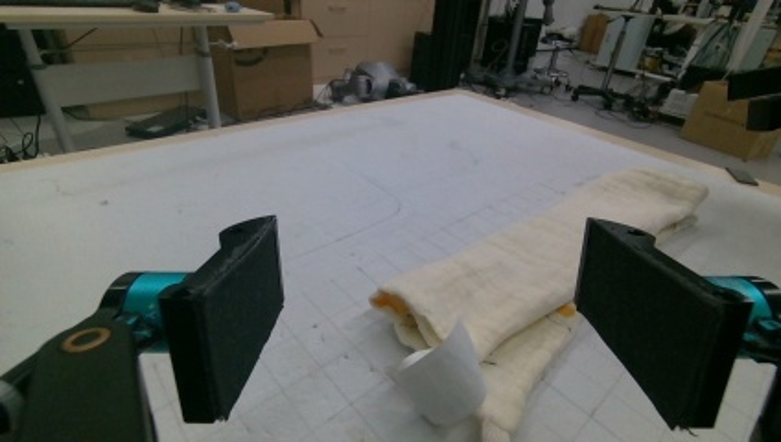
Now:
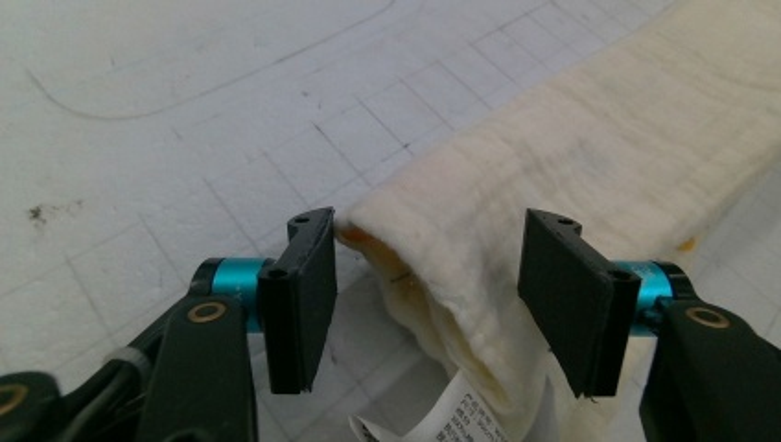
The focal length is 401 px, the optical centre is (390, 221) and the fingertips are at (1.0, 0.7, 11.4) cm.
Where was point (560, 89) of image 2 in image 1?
[487, 242]
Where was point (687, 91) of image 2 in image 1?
[558, 239]
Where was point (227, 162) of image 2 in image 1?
[313, 284]
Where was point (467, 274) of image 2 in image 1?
[434, 304]
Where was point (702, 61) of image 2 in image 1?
[567, 226]
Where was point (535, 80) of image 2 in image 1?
[480, 243]
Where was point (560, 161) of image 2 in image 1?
[487, 270]
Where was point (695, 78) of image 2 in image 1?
[563, 233]
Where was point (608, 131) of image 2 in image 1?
[514, 258]
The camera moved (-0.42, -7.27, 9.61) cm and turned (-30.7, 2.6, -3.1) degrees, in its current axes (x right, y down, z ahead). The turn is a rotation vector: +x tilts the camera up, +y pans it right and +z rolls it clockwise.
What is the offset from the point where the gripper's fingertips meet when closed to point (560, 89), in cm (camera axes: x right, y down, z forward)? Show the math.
Match in image 1: (487, 242)
Lens distortion: small
Without the rotation = (487, 242) rotated by (30.7, -2.6, 3.1) degrees = (483, 17)
Disparity in x = 483 - 560 = -77 px
Pixels from centre = 483 - 390 = 93 px
Depth = (focal length * move right - pixels from centre * move ahead) / disparity = (401 * (-0.42) - 93 * 9.61) / (-77) = (-168.42 - 893.73) / (-77) = -1062.15 / (-77) = 13.8 cm
Right of the camera = (x - centre x) * depth / focal length = (560 - 390) * 13.8 / 401 = 5.9 cm
Down from the camera = (y - centre y) * depth / focal length = (89 - 221) * 13.8 / 401 = -4.5 cm
From the fingertips = (right, down, depth) - fingertips = (5.9, -4.5, 13.8) - (1.0, 0.7, 11.4) = (4.9, -5.2, 2.4) cm
Would the fingertips close on that exact spot? no
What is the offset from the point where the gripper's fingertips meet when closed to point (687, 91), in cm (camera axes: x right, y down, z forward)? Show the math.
Match in image 1: (558, 239)
Lens distortion: small
Without the rotation = (558, 239) rotated by (30.7, -2.6, 3.1) degrees = (561, 19)
Disparity in x = 561 - 687 = -126 px
Pixels from centre = 561 - 390 = 171 px
Depth = (focal length * move right - pixels from centre * move ahead) / disparity = (401 * (-0.42) - 171 * 9.61) / (-126) = (-168.42 - 1643.31) / (-126) = -1811.73 / (-126) = 14.4 cm
Right of the camera = (x - centre x) * depth / focal length = (687 - 390) * 14.4 / 401 = 10.7 cm
Down from the camera = (y - centre y) * depth / focal length = (91 - 221) * 14.4 / 401 = -4.7 cm
From the fingertips = (right, down, depth) - fingertips = (10.7, -4.7, 14.4) - (1.0, 0.7, 11.4) = (9.7, -5.4, 3.0) cm
Would the fingertips close on that exact spot? no
